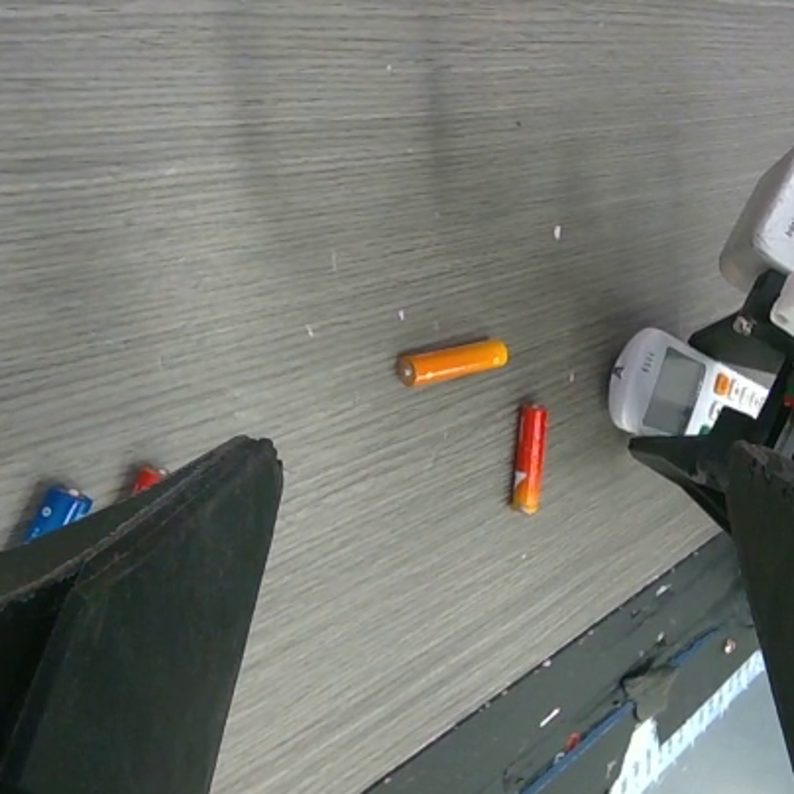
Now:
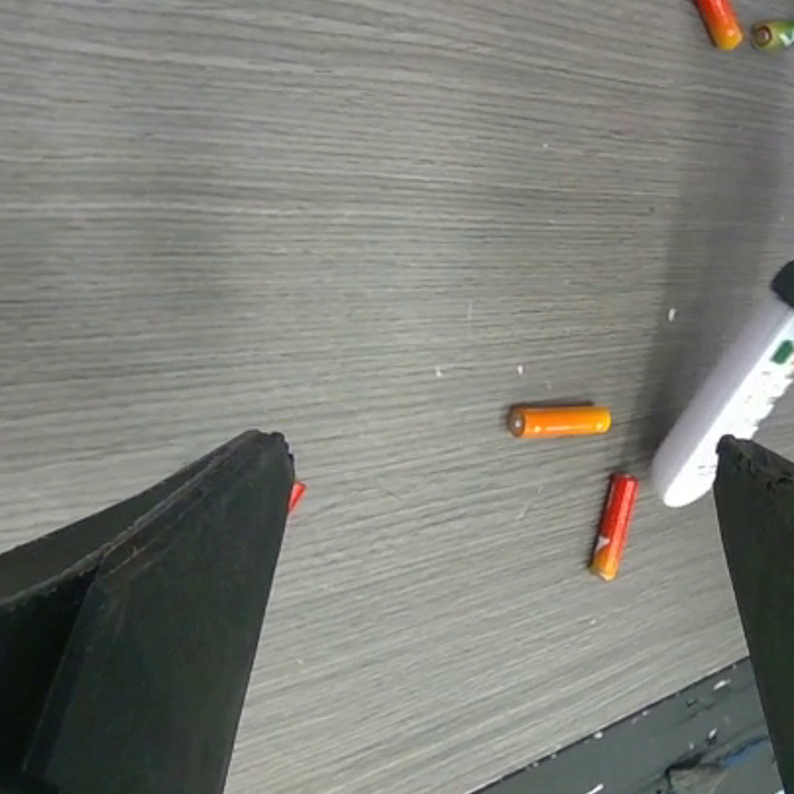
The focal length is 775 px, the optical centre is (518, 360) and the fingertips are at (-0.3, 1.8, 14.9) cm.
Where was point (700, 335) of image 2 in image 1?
[593, 248]
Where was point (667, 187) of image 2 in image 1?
[532, 97]
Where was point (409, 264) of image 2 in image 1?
[254, 219]
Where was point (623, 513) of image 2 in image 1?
[537, 445]
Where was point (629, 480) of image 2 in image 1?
[538, 410]
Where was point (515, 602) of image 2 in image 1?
[438, 553]
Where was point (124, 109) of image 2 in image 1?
out of view
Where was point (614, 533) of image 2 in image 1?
[530, 466]
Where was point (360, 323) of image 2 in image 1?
[210, 293]
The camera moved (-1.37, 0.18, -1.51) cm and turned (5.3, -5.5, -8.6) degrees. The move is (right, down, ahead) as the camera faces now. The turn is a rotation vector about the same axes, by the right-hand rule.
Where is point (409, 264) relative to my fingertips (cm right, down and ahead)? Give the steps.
Match in image 1: (254, 219)
Lens distortion: small
Corrected for the turn = (254, 219) rotated by (-5.3, 5.5, 8.6) degrees = (355, 264)
Parallax in x = 355 - 409 = -54 px
Pixels from centre = 355 - 518 = -163 px
Depth = (focal length * move right - pixels from centre * move ahead) / parallax = (775 * (-1.37) - (-163) * (-1.51)) / (-54) = (-1061.75 - 246.13) / (-54) = -1307.88 / (-54) = 24.2 cm
Right of the camera = (x - centre x) * depth / focal length = (409 - 518) * 24.2 / 775 = -3.4 cm
Down from the camera = (y - centre y) * depth / focal length = (264 - 360) * 24.2 / 775 = -3.0 cm
Offset = (right, down, depth) - fingertips = (-3.4, -3.0, 24.2) - (-0.3, 1.8, 14.9) = (-3.1, -4.8, 9.3) cm
Between the fingers? no
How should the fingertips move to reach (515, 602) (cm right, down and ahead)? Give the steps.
Match in image 1: (438, 553)
Lens distortion: small
Corrected for the turn = (438, 553) rotated by (-5.3, 5.5, 8.6) degrees = (477, 620)
Parallax in x = 477 - 515 = -38 px
Pixels from centre = 477 - 518 = -41 px
Depth = (focal length * move right - pixels from centre * move ahead) / parallax = (775 * (-1.37) - (-41) * (-1.51)) / (-38) = (-1061.75 - 61.91) / (-38) = -1123.66 / (-38) = 29.6 cm
Right of the camera = (x - centre x) * depth / focal length = (515 - 518) * 29.6 / 775 = -0.1 cm
Down from the camera = (y - centre y) * depth / focal length = (602 - 360) * 29.6 / 775 = 9.2 cm
Offset = (right, down, depth) - fingertips = (-0.1, 9.2, 29.6) - (-0.3, 1.8, 14.9) = (0.2, 7.4, 14.7) cm
Between the fingers? no
